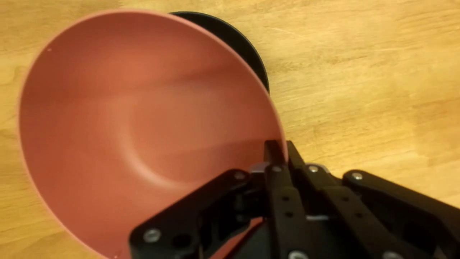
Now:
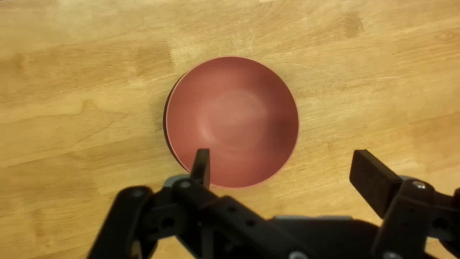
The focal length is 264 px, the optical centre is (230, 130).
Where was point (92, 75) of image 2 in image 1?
[24, 35]
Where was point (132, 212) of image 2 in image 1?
on the gripper
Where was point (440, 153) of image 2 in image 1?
[447, 142]
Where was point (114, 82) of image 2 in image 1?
hidden
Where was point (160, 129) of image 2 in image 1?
hidden
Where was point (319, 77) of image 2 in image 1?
[305, 46]
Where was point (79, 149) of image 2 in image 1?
[13, 127]
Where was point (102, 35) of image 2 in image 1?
out of view
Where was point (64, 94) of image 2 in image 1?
out of view
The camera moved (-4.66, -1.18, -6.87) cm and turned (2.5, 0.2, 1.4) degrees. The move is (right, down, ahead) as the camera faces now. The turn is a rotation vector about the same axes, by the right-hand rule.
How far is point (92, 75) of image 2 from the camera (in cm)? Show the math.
Same point in image 1: (24, 35)
Lens distortion: small
With the camera's turn undone = (24, 35) rotated by (-2.5, -0.2, -1.4) degrees = (23, 53)
Shift in x = 23 − 92 = -69 px
Pixels from centre = 23 − 230 = -207 px
Depth = (focal length × move right − pixels from centre × move ahead) ÷ shift = (264 × (-4.66) − (-207) × (-6.87)) ÷ (-69) = (-1230.24 − 1422.09) ÷ (-69) = -2652.33 ÷ (-69) = 38.4 cm
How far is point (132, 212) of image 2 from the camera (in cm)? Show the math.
Same point in image 1: it moves with the camera, so can't triangulate
Depth ≈ 9.6 cm
